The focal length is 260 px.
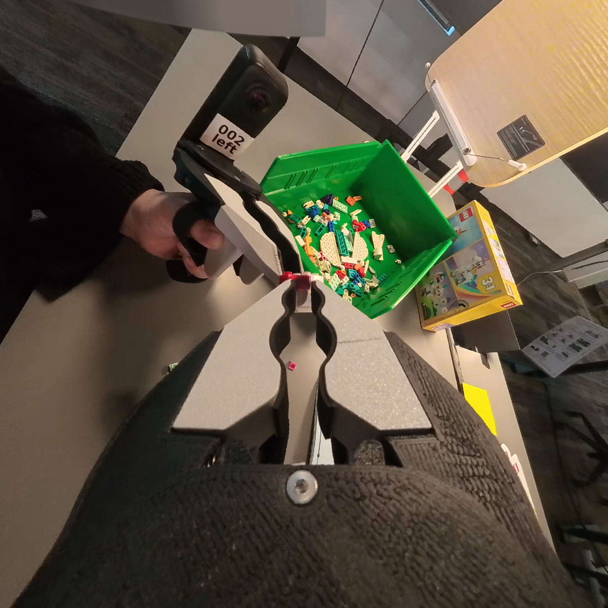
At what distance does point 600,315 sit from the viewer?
4.11 m

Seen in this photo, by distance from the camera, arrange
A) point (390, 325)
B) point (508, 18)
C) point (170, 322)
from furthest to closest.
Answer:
point (508, 18) → point (390, 325) → point (170, 322)

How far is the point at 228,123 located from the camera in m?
0.22

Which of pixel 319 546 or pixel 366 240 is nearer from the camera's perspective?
pixel 319 546

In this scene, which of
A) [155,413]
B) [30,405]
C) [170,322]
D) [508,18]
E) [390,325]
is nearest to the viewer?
[155,413]

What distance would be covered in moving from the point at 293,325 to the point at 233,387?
0.26m

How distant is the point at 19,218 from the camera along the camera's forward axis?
8.87 inches

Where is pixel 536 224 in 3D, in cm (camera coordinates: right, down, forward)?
(321.1, -109.6, 361.9)

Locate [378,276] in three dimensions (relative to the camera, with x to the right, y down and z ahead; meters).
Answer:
(0.133, -0.049, 0.464)

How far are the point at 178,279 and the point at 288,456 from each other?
0.699 ft

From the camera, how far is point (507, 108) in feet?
1.45

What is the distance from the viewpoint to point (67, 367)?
0.697 feet

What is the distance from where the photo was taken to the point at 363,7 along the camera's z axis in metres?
1.98

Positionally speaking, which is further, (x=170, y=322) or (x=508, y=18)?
(x=508, y=18)

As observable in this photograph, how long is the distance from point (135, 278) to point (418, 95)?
310.4 centimetres

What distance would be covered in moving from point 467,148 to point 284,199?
342 millimetres

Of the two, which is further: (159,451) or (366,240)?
(366,240)

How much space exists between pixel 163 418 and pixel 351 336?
62mm

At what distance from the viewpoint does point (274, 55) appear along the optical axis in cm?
213.9

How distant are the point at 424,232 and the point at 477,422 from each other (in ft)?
1.58

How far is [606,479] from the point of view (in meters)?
2.15

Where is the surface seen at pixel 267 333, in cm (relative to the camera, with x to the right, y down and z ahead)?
(-1.3, 1.1, 9.6)

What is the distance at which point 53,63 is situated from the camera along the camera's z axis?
1110 mm
